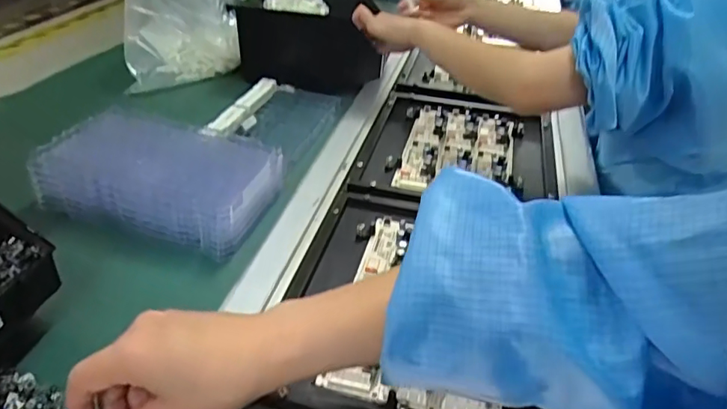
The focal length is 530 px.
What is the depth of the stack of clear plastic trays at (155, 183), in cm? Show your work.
Edges: (40, 147), (262, 215)
Physical size: about 24.2 cm
Size in pixels = sqrt((262 - 40)^2 + (215 - 147)^2) = 232 px
Depth = focal length * physical size / size in pixels = 530 * 24.2 / 232 = 55.3 cm
